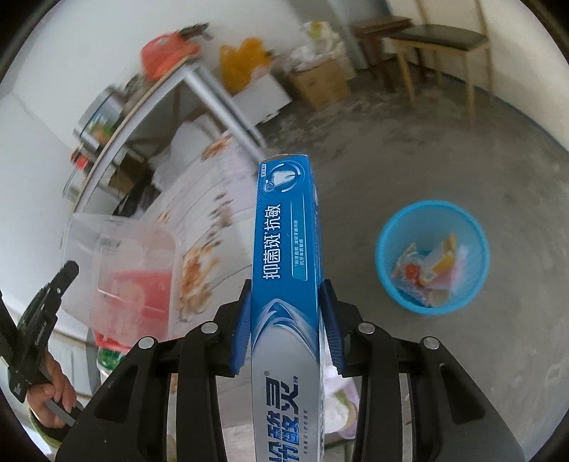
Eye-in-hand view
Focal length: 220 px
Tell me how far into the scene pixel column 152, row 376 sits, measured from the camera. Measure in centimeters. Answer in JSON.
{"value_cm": 5.0}

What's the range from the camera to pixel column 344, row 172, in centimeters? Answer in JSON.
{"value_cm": 87.1}

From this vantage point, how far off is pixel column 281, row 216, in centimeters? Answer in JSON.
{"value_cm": 11.7}

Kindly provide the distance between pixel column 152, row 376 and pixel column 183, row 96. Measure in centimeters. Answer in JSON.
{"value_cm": 179.4}

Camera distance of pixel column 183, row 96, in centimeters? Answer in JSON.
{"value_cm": 126.8}

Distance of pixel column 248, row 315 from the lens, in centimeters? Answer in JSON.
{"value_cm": 9.6}

